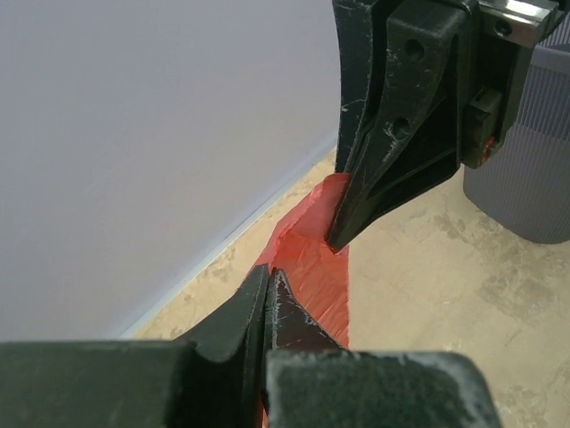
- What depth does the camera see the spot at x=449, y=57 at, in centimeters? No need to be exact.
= 12
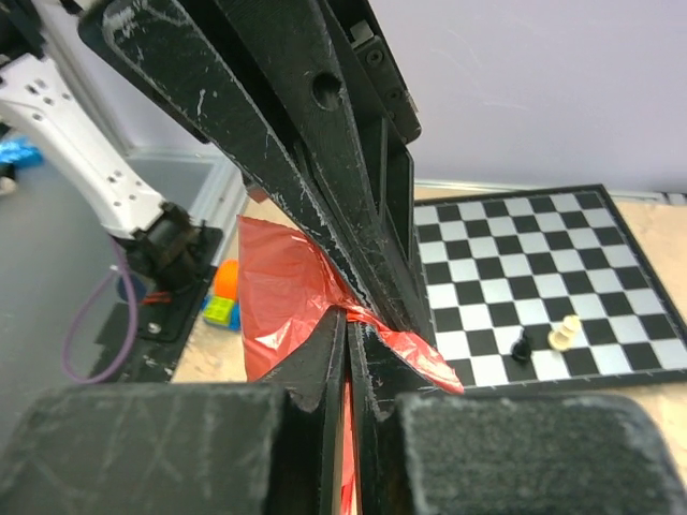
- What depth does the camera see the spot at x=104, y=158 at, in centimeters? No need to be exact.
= 45
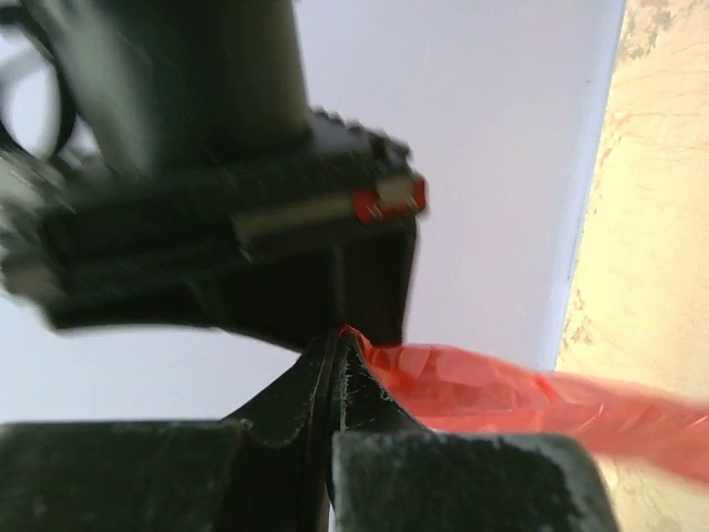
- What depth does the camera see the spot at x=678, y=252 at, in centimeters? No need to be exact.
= 40
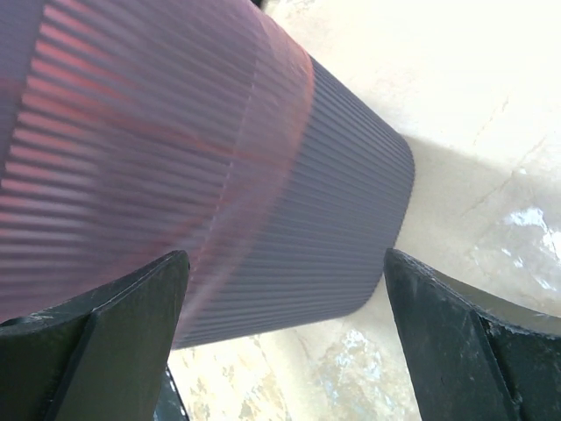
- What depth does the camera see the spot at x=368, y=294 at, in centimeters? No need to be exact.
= 31
